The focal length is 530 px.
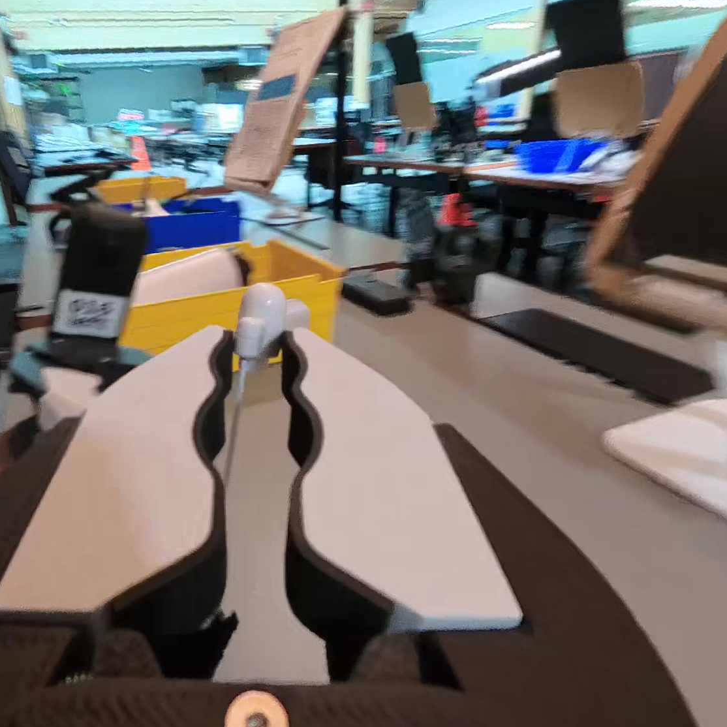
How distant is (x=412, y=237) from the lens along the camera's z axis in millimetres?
1028

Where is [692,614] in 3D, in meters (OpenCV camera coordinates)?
(0.175, 0.140, 0.339)

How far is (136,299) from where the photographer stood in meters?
0.569

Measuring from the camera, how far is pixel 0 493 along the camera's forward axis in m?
0.070

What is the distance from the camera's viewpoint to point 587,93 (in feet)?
6.590

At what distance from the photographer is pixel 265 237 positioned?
1.215 metres

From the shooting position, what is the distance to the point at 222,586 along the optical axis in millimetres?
75

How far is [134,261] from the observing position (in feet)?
0.953

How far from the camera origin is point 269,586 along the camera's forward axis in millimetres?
323

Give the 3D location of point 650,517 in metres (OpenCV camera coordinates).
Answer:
(0.188, 0.105, 0.414)

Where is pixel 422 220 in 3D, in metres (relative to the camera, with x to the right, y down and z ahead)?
(0.092, -0.272, 1.032)

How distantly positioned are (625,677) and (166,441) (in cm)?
6.9

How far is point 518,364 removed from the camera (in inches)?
24.90
